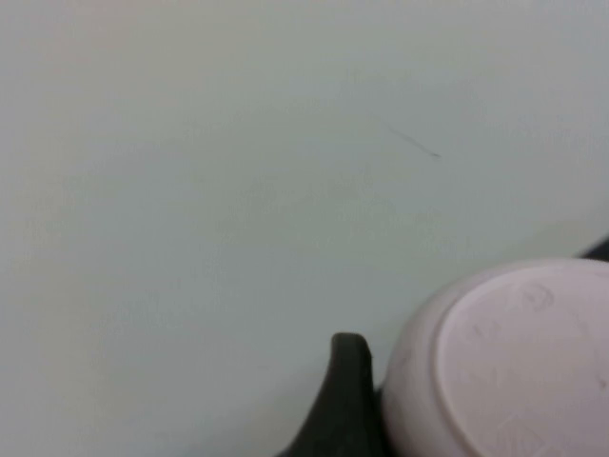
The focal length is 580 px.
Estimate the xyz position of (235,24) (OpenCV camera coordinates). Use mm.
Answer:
(-49, -143, 398)

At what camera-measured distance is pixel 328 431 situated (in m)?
0.079

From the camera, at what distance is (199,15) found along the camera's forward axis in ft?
1.293

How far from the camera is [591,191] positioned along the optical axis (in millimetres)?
501

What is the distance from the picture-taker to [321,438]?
0.254ft

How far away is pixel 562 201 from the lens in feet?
1.623

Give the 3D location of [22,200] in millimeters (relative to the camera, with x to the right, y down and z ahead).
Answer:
(-194, -23, 398)

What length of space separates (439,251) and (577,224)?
136 millimetres

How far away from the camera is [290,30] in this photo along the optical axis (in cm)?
40.6

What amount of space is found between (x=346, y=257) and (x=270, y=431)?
0.519 ft

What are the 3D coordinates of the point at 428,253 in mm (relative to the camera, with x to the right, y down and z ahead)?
(98, 16, 464)

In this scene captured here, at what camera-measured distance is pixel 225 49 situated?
0.399m

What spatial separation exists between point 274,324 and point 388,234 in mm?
112

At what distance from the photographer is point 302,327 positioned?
448 mm

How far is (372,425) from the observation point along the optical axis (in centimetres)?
8.0
